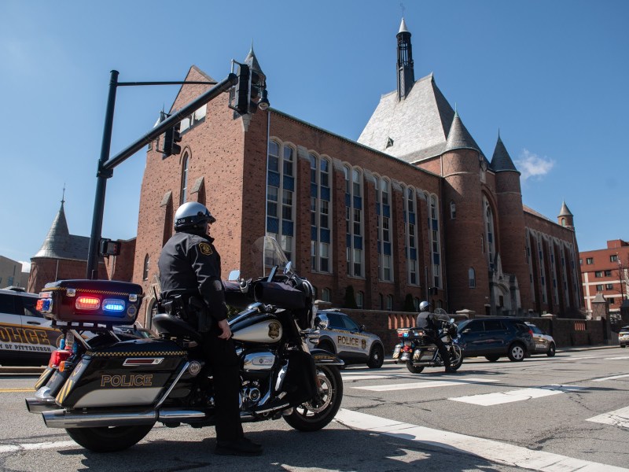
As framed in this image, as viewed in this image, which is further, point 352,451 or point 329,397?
point 329,397

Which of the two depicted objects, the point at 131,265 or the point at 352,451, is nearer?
the point at 352,451

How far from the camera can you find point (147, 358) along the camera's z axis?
11.8 feet

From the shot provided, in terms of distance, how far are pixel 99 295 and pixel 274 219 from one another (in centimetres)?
2593

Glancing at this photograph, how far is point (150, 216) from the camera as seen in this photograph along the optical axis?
3575cm

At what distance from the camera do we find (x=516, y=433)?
15.6 feet

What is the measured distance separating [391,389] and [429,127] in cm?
4184

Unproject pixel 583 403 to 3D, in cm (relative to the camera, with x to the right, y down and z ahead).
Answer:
(372, 232, 679)

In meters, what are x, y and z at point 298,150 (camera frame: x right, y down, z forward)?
(-1.04, -5.51, 31.69)

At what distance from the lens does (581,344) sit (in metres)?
42.7

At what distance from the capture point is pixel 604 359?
17.9m

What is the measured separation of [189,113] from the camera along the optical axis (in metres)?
12.3

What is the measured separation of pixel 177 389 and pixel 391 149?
4703 centimetres

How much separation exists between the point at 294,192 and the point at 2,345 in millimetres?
21432

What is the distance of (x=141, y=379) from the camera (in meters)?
3.56

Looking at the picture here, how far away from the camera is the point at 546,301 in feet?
180

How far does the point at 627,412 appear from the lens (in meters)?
6.23

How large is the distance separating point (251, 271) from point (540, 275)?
39.8m

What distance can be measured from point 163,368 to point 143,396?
0.23 meters

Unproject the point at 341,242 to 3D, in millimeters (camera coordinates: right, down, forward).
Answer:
(1812, 446, 32750)

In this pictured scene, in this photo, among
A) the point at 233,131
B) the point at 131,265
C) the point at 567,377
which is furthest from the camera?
the point at 131,265

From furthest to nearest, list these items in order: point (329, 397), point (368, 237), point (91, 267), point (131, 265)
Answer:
point (131, 265) → point (368, 237) → point (91, 267) → point (329, 397)

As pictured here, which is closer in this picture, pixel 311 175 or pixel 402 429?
pixel 402 429
